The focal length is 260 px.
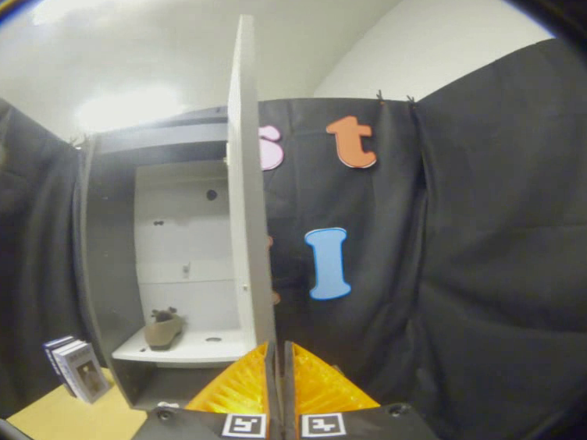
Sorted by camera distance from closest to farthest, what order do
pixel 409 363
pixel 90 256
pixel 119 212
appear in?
1. pixel 90 256
2. pixel 119 212
3. pixel 409 363

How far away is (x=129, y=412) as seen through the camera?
0.374m

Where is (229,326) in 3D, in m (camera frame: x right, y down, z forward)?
(-0.203, 0.385, 0.726)

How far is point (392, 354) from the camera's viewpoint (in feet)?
2.969

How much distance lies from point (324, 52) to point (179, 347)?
2.251 metres

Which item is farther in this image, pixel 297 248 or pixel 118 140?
pixel 297 248

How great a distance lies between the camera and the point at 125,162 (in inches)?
27.05

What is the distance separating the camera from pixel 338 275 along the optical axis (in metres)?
0.962

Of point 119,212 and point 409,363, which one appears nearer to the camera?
point 119,212

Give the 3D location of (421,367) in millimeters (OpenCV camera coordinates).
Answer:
(560, 697, 815)

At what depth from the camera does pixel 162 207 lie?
762 mm

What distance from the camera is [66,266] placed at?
793 mm

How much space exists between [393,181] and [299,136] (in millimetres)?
450

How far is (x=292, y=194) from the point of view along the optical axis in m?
1.026

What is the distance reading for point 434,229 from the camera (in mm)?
862

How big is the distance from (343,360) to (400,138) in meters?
1.099

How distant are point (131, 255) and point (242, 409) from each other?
789mm

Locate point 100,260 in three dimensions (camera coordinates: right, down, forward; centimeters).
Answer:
(-47.5, 10.1, 49.3)

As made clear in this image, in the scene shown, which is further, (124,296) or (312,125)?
(312,125)

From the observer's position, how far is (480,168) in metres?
0.654

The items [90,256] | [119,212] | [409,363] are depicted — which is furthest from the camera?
[409,363]

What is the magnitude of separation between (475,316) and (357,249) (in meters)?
0.544

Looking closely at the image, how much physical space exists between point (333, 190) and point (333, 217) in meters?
0.123
